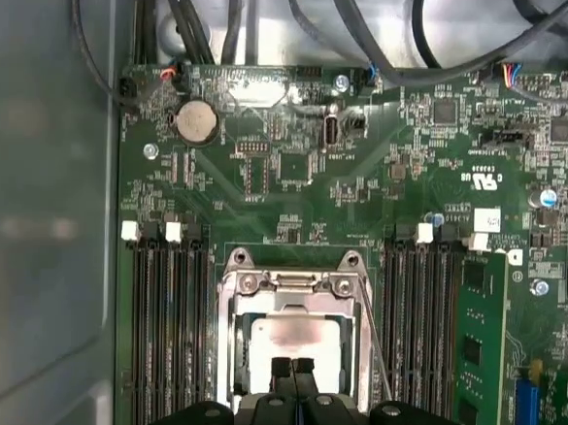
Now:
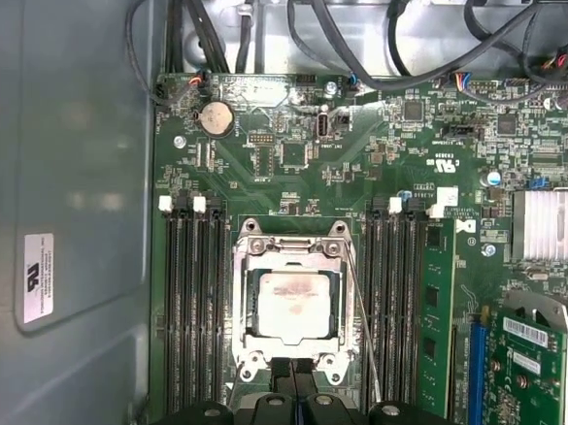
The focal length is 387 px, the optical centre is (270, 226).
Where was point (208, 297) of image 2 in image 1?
[186, 346]
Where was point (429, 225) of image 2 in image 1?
[467, 258]
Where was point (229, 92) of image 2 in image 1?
[213, 89]
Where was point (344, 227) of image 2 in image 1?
[357, 259]
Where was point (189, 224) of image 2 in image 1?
[163, 256]
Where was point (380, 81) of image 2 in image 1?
[404, 74]
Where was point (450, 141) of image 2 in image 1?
[490, 150]
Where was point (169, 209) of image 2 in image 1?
[135, 237]
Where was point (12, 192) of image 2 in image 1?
out of view
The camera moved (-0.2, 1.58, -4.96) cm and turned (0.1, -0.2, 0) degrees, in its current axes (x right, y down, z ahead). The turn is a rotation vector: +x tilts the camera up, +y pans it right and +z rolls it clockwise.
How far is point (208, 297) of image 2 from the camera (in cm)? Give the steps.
Same point in image 1: (186, 346)
Lens distortion: small
Corrected for the turn = (186, 346) rotated by (-0.1, 0.2, 0) degrees = (187, 347)
Shift in y = 347 − 297 = 50 px
Pixels from centre = 347 − 226 = 121 px
Depth = (focal length × move down − pixels from centre × move ahead) / shift = (387 × 1.58 − 121 × (-4.96)) / 50 = (611.46 − (-600.16)) / 50 = 1211.62 / 50 = 24.2 cm
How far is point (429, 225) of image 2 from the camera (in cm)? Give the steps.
Same point in image 1: (467, 258)
Lens distortion: small
Corrected for the turn = (467, 258) rotated by (-0.1, 0.2, 0) degrees = (469, 259)
Shift in x = 469 − 429 = 40 px
Pixels from centre = 469 − 270 = 199 px
Depth = (focal length × move right − pixels from centre × move ahead) / shift = (387 × (-0.2) − 199 × (-4.96)) / 40 = (-77.4 − (-987.04)) / 40 = 909.64 / 40 = 22.7 cm
